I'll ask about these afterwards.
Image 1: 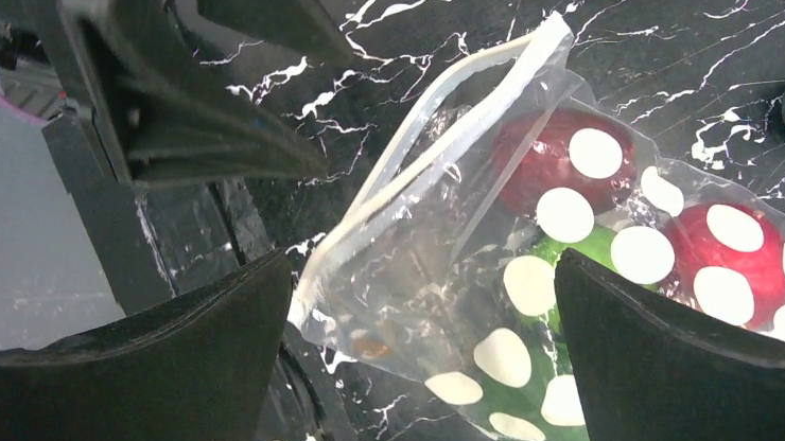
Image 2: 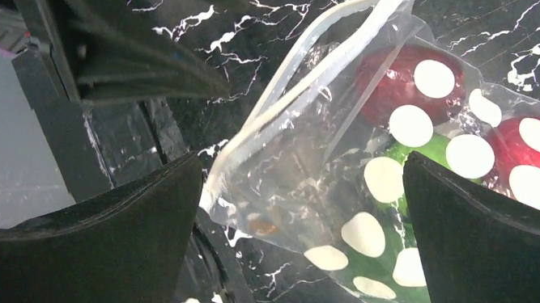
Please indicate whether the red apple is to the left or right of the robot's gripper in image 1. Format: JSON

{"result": "right"}

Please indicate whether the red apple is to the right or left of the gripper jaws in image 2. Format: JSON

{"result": "right"}

